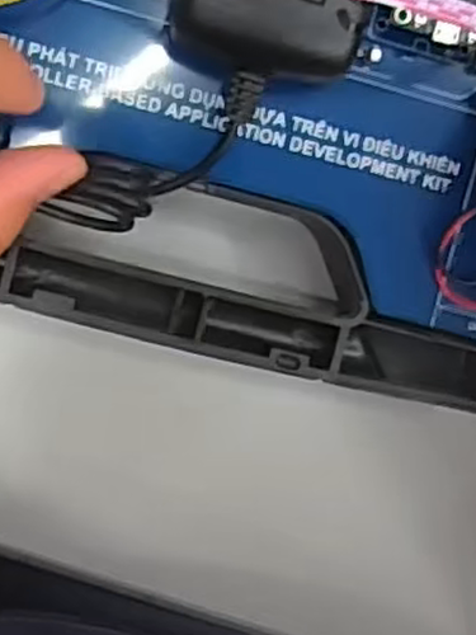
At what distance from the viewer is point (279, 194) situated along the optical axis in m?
0.26

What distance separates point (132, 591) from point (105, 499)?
0.104 feet

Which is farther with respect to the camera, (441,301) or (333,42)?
(441,301)

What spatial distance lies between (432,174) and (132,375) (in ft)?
0.38

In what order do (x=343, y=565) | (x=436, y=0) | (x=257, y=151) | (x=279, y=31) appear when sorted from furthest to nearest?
(x=343, y=565)
(x=257, y=151)
(x=279, y=31)
(x=436, y=0)

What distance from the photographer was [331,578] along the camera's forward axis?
32.0cm

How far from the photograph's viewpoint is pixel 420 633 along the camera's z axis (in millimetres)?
325

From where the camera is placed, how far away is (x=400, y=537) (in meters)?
0.32

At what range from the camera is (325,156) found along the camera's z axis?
25.6 centimetres

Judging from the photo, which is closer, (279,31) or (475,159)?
(279,31)

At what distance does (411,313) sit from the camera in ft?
0.88

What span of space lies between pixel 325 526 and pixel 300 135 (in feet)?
0.46

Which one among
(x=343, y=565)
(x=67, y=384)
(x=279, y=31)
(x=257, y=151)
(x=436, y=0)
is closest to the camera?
(x=436, y=0)

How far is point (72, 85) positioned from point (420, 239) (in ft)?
0.36

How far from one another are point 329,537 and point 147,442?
0.07 metres

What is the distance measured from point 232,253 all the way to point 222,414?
0.178ft

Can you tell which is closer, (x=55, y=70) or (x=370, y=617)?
(x=55, y=70)

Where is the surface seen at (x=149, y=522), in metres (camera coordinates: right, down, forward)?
(-0.030, 0.067, 0.300)

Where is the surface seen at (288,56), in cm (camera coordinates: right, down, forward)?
(1.3, -6.8, 22.6)

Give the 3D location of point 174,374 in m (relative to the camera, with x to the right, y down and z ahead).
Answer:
(-0.021, 0.018, 0.295)

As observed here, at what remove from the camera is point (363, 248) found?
26.3cm

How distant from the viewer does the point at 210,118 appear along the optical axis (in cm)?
24.8

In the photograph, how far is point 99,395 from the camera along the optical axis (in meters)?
0.29
